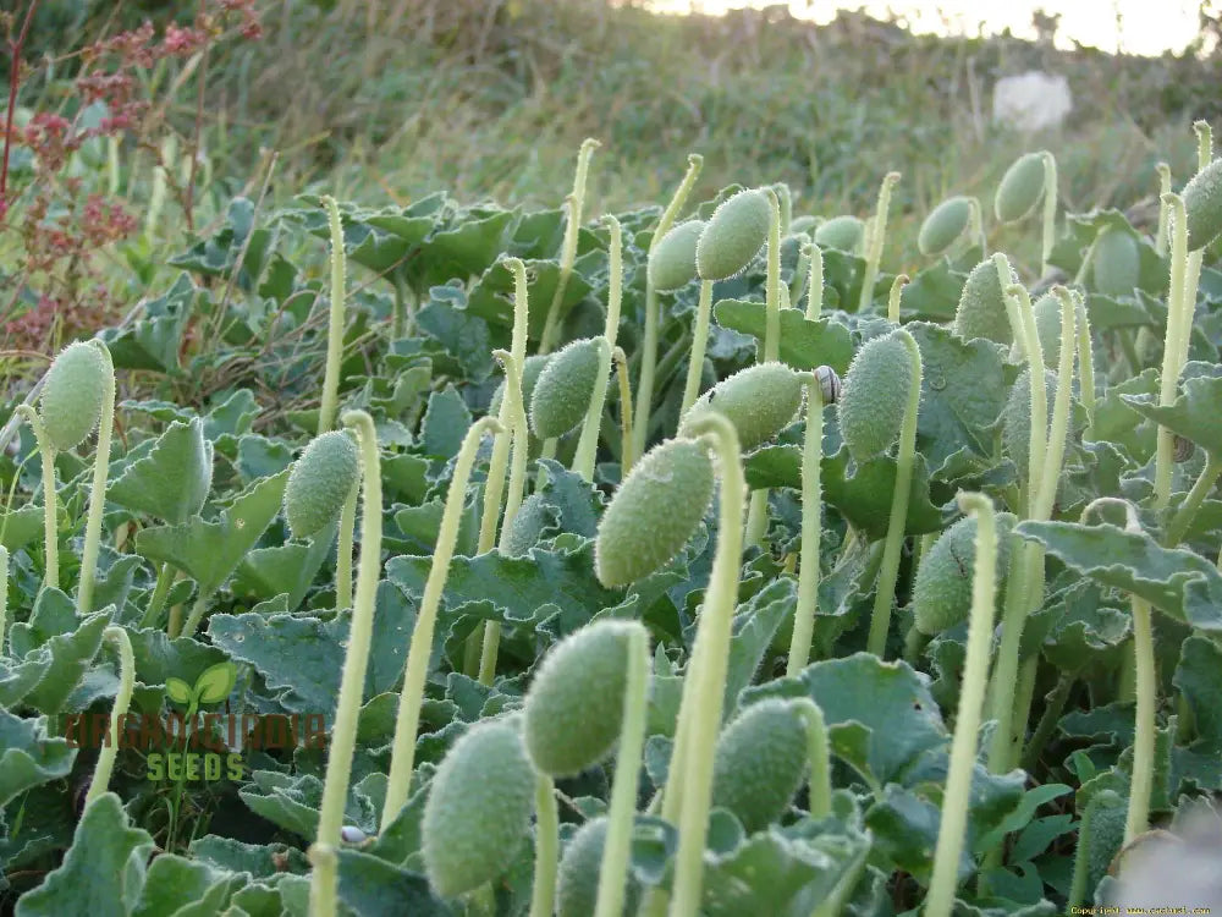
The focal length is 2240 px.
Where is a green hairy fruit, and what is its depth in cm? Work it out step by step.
Position in the image: (477, 808)
Edges: (450, 896), (505, 721)
Apparent size = sqrt((505 - 450)^2 + (896 - 721)^2) = 183 px
Real size ≈ 4.4 cm
Depth = focal length * real size / apparent size = 2240 * 4.4 / 183 = 53.9 cm
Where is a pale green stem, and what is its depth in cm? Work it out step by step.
Position in the image: (429, 622)
Edges: (385, 828), (477, 421)
Apparent size = sqrt((477 - 385)^2 + (828 - 421)^2) = 417 px
Real size ≈ 11.1 cm
Depth = focal length * real size / apparent size = 2240 * 11.1 / 417 = 59.6 cm
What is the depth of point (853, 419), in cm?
71.9
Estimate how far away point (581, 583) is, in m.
0.756
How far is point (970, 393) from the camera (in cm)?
79.7
